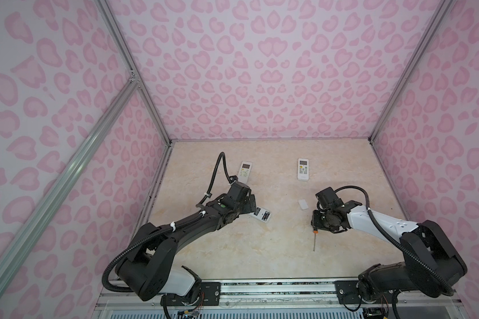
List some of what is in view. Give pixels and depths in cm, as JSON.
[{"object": "white remote control", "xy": [303, 172], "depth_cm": 106.9}]
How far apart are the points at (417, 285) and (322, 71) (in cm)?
83.7
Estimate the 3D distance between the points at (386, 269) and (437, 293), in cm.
16.9
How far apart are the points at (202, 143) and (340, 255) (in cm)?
88.0
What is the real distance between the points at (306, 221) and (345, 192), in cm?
24.8
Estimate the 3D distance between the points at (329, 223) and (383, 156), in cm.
66.8
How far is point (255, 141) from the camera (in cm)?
121.7
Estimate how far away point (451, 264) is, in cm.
44.1
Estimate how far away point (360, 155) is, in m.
1.175
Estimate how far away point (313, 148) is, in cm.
120.0
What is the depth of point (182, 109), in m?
1.100
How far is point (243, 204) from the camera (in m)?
0.808
